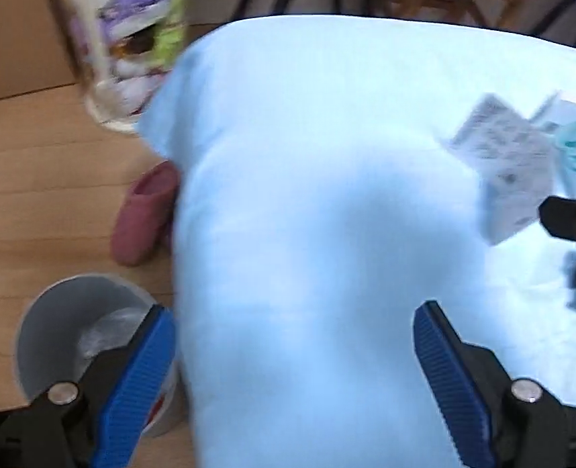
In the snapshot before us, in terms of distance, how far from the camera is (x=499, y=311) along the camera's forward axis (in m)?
0.308

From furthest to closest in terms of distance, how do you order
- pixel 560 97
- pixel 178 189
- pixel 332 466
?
pixel 178 189, pixel 560 97, pixel 332 466

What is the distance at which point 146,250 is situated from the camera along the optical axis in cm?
77.1

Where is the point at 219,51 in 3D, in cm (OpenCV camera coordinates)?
(-7.1, -18.7, 39.1)

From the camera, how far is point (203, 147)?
34.9cm

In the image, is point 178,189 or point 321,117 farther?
point 178,189

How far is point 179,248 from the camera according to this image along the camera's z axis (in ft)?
1.136

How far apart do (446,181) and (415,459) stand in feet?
0.772

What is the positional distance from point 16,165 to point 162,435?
70.5cm

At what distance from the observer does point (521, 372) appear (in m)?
0.290

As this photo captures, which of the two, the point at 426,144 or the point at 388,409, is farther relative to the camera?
the point at 426,144

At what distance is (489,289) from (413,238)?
8.1 cm

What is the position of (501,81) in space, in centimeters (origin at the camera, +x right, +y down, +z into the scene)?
(25.2, -17.6, 41.4)

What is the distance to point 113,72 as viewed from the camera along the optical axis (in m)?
0.747

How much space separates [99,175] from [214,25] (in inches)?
19.36

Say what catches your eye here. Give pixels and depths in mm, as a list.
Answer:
- grey bin (56, 327): 545 mm
- printed paper wrapper (505, 166): 321 mm
- bed (311, 240): 311 mm
- pink slipper (144, 219): 748 mm

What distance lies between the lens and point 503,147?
307mm

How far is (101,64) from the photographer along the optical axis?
28.05 inches
